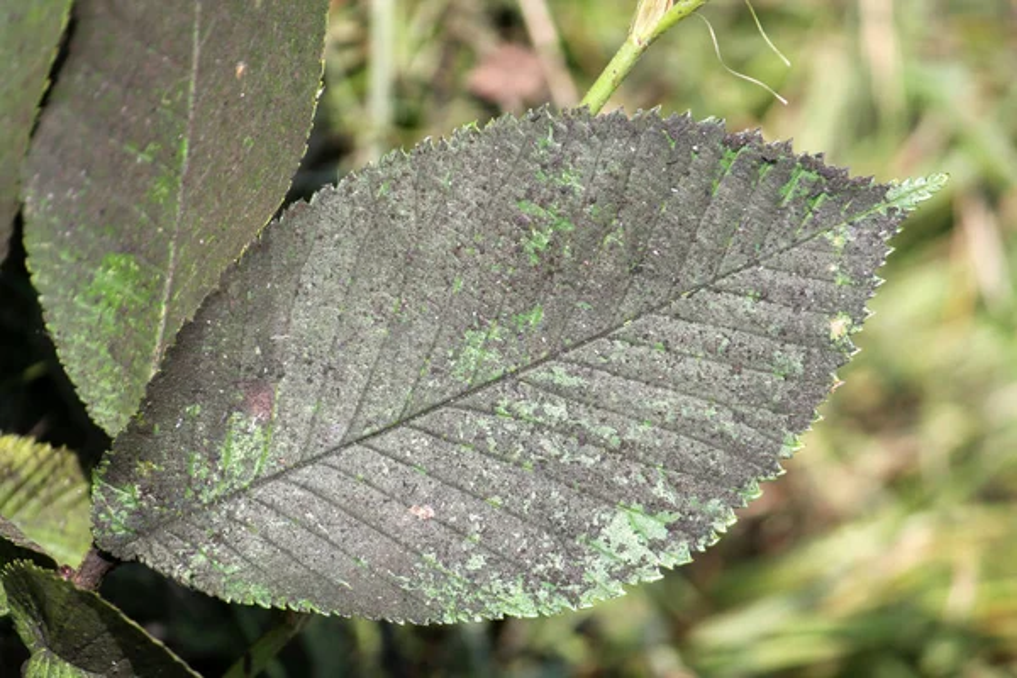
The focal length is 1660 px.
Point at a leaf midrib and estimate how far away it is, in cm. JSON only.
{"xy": [512, 373], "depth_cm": 19.0}
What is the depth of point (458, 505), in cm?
19.1
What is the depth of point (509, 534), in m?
0.19
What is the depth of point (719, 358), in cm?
19.0
